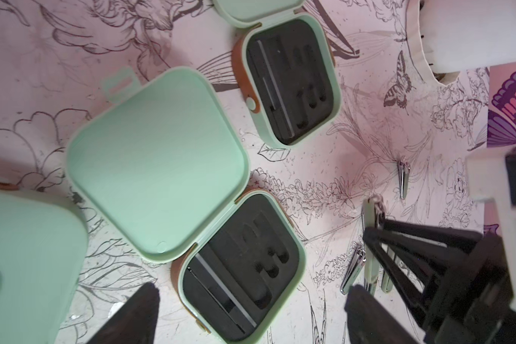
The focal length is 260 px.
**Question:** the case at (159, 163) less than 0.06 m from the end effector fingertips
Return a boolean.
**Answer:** false

